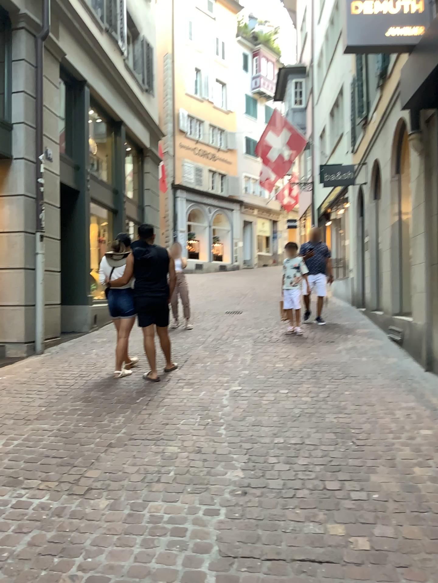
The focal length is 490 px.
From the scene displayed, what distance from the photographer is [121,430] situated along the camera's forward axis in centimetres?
356

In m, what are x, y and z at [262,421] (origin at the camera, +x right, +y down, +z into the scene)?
(0.34, 1.04, 3.69)

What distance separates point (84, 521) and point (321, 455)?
58.1 inches

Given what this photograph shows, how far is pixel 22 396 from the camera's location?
4.40 metres

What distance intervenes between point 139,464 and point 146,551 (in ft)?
2.85

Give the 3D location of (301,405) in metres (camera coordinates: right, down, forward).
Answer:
(0.69, 1.00, 4.04)

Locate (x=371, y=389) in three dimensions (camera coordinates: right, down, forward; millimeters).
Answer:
(1396, 948, 4410)

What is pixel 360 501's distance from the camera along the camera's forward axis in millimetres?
2500

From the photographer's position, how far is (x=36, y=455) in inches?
124

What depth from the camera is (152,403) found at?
4207 mm

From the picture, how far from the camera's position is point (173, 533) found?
2264mm

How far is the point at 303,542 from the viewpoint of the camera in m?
2.18

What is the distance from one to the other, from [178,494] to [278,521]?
575mm

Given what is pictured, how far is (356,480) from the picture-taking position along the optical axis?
2.72 meters

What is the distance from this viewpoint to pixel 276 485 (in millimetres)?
2689
